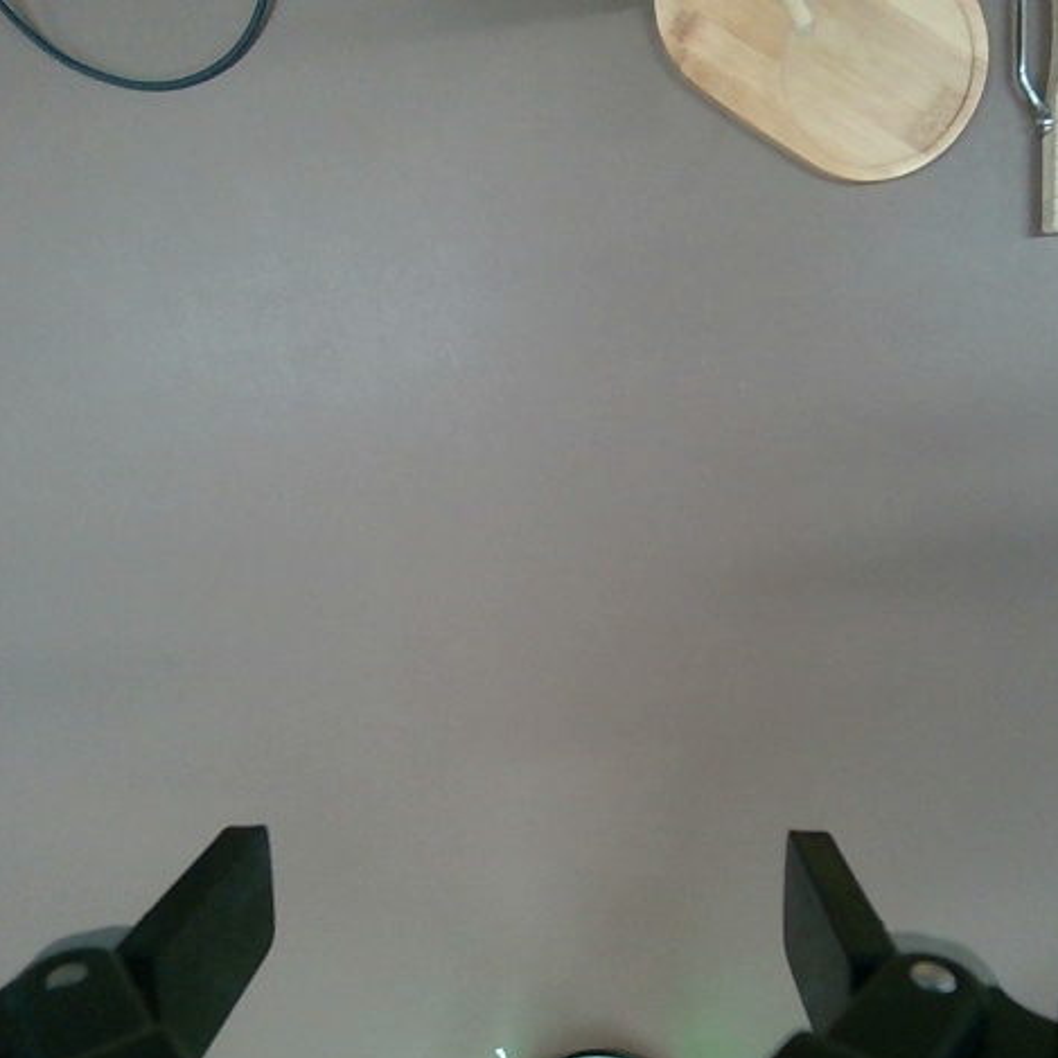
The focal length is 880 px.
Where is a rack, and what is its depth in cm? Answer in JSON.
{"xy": [847, 91], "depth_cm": 54.9}
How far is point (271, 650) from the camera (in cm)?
65.5
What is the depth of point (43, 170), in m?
0.59
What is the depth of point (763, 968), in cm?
69.6
